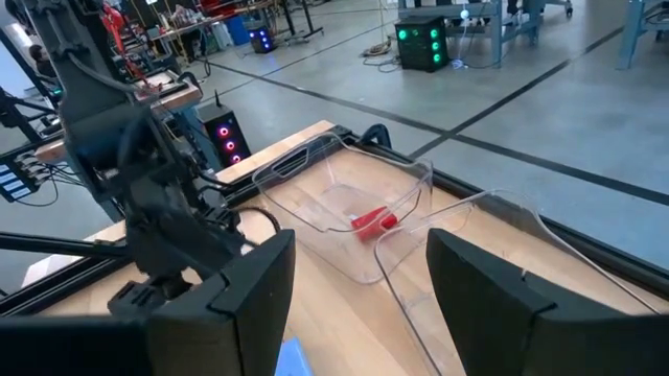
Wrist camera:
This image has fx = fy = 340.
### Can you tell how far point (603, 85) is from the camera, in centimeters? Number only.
242.4

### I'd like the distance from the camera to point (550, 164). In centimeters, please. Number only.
187.6

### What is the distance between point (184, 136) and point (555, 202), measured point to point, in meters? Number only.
2.228

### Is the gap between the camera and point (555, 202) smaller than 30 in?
no

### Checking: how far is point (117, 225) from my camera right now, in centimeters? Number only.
75.9

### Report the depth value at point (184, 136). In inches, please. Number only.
90.2

